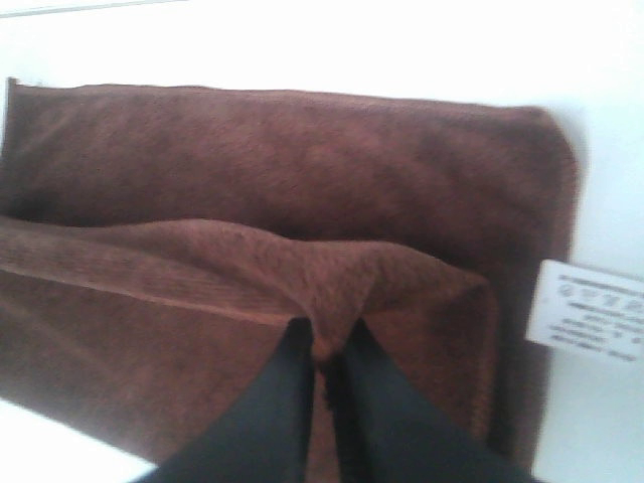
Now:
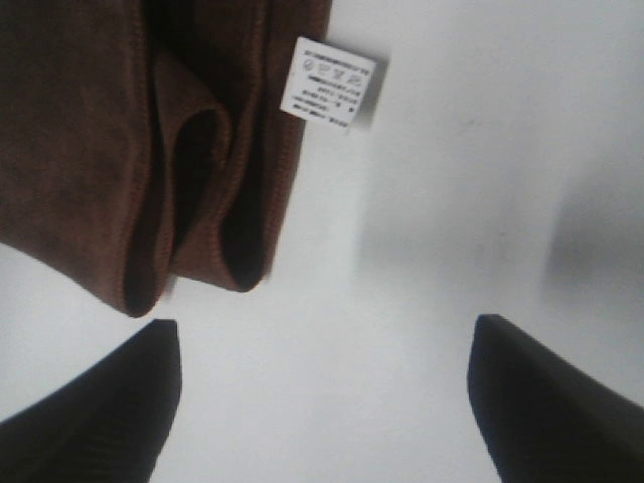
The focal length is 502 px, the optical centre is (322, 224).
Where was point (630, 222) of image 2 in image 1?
out of view
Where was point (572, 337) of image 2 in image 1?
out of view
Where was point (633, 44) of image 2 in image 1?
out of view
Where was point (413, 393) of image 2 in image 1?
out of view
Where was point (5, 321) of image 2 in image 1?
out of view
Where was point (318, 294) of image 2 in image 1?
out of view
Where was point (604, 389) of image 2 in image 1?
on the gripper
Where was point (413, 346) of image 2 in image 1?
out of view
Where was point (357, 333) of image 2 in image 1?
out of view
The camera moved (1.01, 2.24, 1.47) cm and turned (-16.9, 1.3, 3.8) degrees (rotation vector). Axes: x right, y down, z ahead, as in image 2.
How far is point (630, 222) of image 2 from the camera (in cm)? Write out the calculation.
Match in image 1: out of view, so can't triangulate
Depth by eye ≈ 15.3 cm
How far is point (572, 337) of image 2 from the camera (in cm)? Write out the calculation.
Match in image 1: out of view, so can't triangulate
Depth by eye ≈ 16.3 cm
